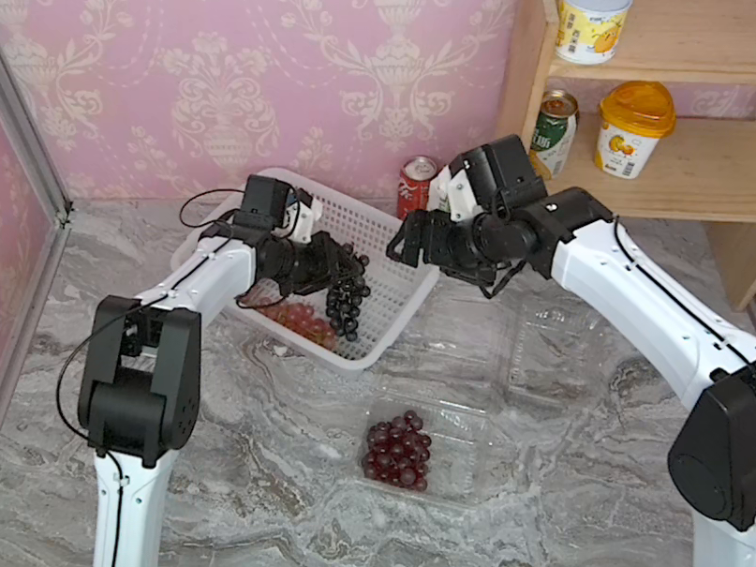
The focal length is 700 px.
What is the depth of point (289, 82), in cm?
107.2
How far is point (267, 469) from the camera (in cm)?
92.2
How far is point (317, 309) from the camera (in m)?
1.018
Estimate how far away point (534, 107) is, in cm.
81.0
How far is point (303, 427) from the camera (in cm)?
96.0
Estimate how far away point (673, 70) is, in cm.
76.8
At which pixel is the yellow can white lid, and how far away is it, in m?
(592, 13), 0.728 m
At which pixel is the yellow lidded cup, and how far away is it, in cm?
(634, 115), 89.6 cm
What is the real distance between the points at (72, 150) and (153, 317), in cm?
67.1
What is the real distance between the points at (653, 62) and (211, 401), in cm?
71.2
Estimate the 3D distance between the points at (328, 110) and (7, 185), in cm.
52.6
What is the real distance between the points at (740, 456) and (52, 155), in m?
1.102
